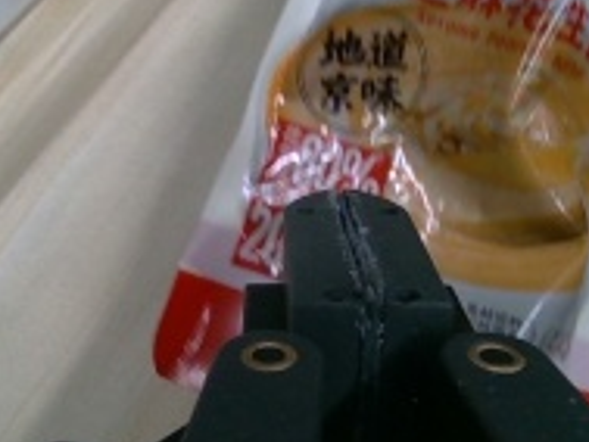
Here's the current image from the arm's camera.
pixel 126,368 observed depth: 5.9 inches
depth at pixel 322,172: 4.0 inches
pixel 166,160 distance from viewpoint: 6.9 inches
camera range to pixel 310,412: 2.3 inches
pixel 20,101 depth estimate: 6.8 inches
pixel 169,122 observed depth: 7.0 inches
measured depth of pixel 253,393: 2.4 inches
